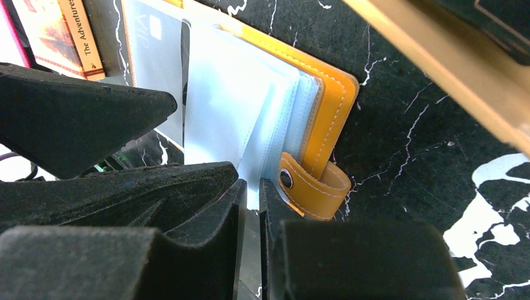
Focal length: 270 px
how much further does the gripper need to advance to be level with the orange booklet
5.6 inches

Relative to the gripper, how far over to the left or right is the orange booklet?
Left by 6.3 inches

